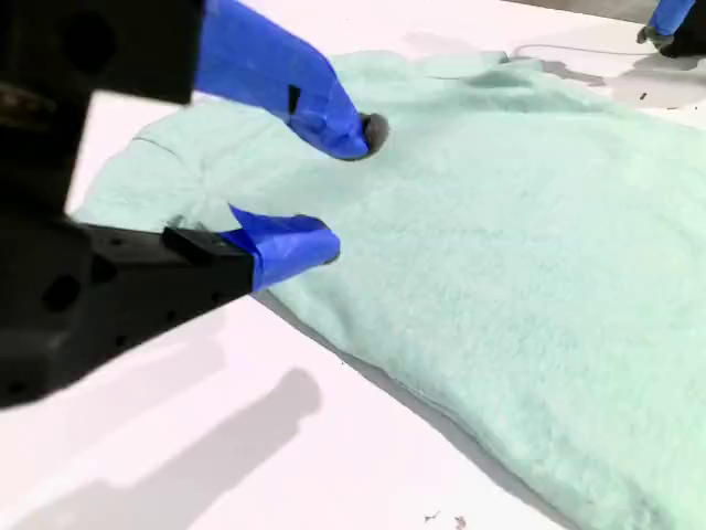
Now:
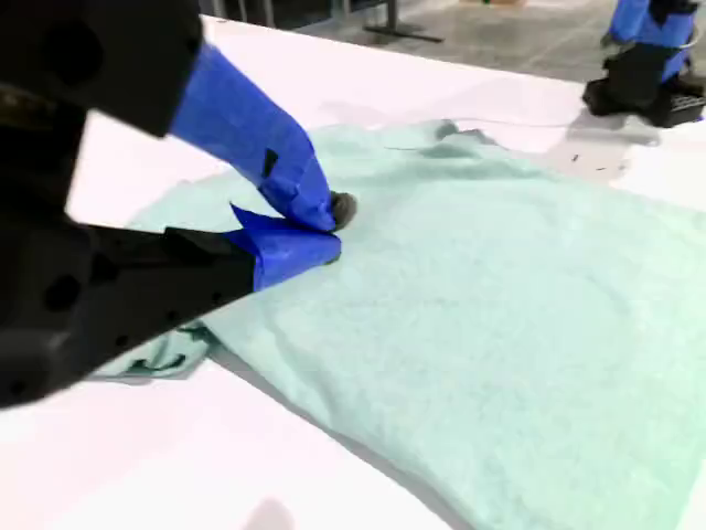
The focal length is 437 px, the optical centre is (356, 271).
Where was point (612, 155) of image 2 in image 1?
[684, 95]
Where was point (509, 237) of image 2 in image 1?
[562, 169]
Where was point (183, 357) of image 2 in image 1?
hidden
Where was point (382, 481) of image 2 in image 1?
[400, 410]
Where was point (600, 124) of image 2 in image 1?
[672, 64]
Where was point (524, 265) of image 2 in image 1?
[579, 198]
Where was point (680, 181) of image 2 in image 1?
out of view
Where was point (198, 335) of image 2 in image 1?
hidden
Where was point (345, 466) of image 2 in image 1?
[359, 391]
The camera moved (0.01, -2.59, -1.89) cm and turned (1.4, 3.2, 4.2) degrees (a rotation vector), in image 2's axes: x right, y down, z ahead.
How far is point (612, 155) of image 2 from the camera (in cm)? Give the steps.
In image 1: (684, 95)
Lens distortion: small
Without the rotation = (684, 95) rotated by (-1.4, -3.2, -4.2) degrees = (632, 92)
Shift in y = 92 - 155 = -63 px
Pixels from centre = 92 - 271 = -179 px
Depth = (focal length * move down - pixels from centre * move ahead) / shift = (437 * (-2.59) - (-179) * (-1.89)) / (-63) = (-1131.83 - 338.31) / (-63) = -1470.14 / (-63) = 23.3 cm
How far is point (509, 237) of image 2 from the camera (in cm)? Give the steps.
In image 1: (562, 169)
Lens distortion: small
Without the rotation = (562, 169) rotated by (-1.4, -3.2, -4.2) degrees = (525, 169)
Shift in y = 169 - 237 = -68 px
Pixels from centre = 169 - 271 = -102 px
Depth = (focal length * move down - pixels from centre * move ahead) / shift = (437 * (-2.59) - (-102) * (-1.89)) / (-68) = (-1131.83 - 192.78) / (-68) = -1324.61 / (-68) = 19.5 cm
